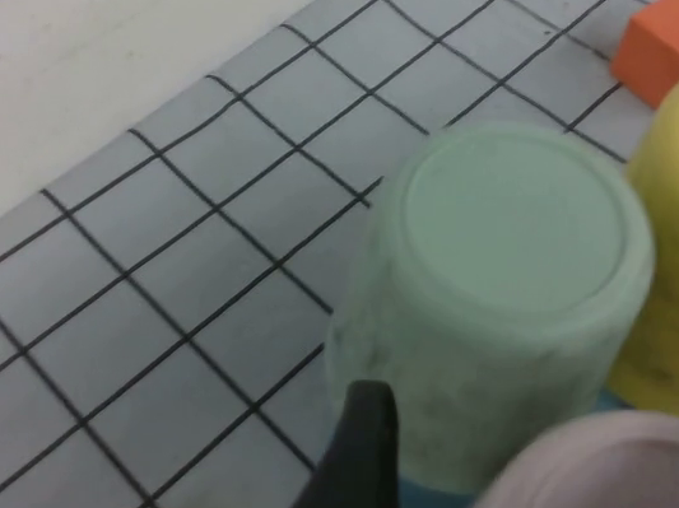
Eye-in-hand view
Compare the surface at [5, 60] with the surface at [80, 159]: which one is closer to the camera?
The surface at [5, 60]

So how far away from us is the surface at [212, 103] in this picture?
15.5 inches

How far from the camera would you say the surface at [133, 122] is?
15.3 inches

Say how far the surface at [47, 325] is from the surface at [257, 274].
3.5 inches

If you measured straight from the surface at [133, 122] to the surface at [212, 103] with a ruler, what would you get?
1.6 inches

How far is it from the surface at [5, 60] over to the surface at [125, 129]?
3.0 inches

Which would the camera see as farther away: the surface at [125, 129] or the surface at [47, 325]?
The surface at [125, 129]

